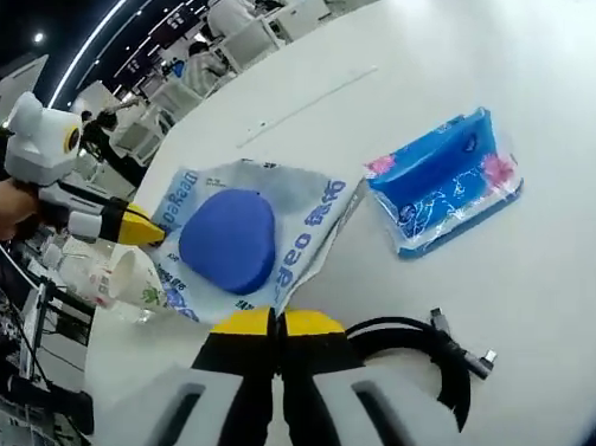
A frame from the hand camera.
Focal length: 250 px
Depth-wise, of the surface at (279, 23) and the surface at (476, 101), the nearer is the surface at (476, 101).
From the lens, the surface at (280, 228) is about 15.4 centimeters away.
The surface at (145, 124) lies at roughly 221.0 centimeters from the camera.
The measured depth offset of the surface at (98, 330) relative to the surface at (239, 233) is 19.9 centimeters.
